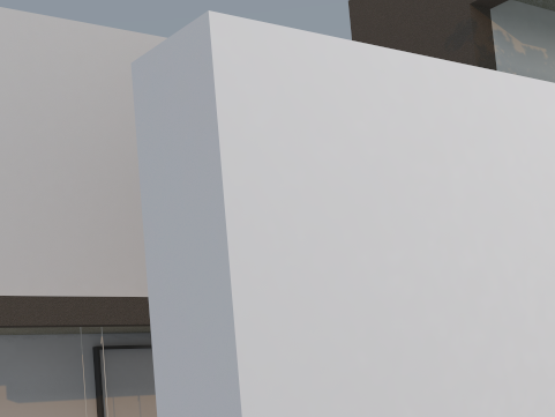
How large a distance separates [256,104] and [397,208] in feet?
2.13

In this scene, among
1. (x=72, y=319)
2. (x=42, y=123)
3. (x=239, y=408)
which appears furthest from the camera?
(x=42, y=123)

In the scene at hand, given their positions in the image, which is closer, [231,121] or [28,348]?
[231,121]

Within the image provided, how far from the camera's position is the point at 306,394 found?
3.14 m

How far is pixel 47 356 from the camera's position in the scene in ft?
35.3

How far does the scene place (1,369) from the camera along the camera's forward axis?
1043 cm

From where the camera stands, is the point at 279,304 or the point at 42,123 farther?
the point at 42,123

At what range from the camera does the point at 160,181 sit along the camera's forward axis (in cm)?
341

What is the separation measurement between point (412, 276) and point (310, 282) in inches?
18.1

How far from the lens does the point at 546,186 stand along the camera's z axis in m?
4.11

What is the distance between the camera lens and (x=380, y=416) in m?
3.31

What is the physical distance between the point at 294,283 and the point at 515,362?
1057mm

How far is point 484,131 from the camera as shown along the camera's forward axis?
3936 mm

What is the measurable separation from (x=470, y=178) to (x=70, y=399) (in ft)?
25.9

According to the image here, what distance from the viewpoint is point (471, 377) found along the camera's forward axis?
361cm

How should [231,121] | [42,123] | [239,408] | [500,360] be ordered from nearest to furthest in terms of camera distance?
[239,408], [231,121], [500,360], [42,123]

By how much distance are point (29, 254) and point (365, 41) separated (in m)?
4.47

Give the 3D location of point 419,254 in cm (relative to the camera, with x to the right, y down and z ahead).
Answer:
(50, 16, 358)

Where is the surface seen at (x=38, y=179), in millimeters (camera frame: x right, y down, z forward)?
(-2619, -314, 11202)

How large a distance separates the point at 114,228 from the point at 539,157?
808 cm

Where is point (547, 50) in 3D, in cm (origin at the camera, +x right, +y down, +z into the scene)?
(290, -168, 1134)

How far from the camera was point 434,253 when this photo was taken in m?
3.63

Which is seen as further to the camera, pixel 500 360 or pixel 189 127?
pixel 500 360
